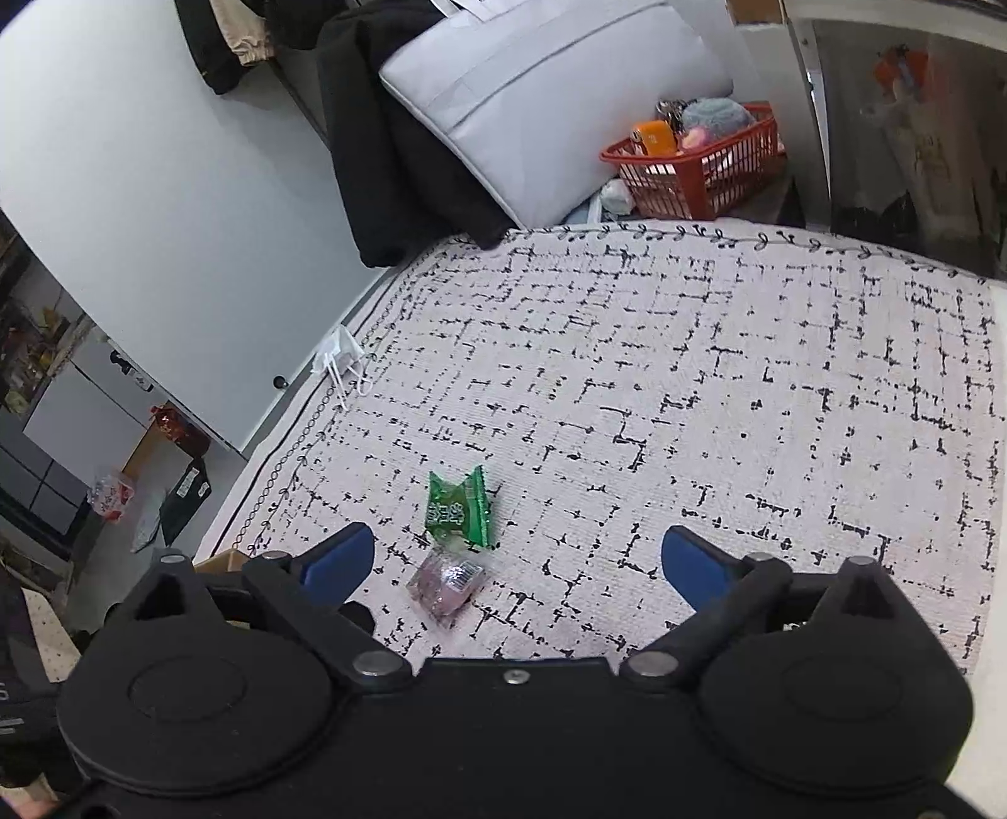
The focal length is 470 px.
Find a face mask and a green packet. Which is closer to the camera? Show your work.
Face mask: at (337, 356), depth: about 51.1 cm
Green packet: at (456, 507), depth: about 30.6 cm
Depths: 30.6 < 51.1
Answer: green packet
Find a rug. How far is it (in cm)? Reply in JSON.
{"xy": [795, 396], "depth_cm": 26.1}
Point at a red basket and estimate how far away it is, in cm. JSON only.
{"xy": [704, 183], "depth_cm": 38.7}
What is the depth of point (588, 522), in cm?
28.4
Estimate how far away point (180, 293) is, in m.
1.109
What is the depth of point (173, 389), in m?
1.157
